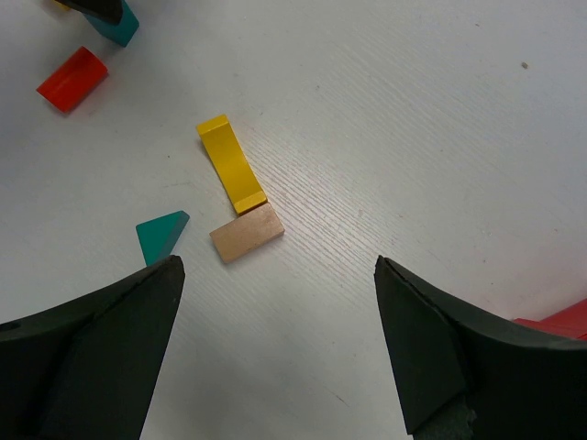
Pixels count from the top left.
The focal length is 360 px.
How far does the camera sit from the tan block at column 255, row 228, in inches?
10.3 inches

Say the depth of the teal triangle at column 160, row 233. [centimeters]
25.8 centimeters

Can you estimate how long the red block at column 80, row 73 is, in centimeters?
4.8 centimeters

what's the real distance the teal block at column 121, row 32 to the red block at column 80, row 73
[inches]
1.9 inches

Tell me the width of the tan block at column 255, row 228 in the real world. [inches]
1.0 inches

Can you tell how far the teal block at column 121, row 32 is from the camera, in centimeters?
28.8 centimeters

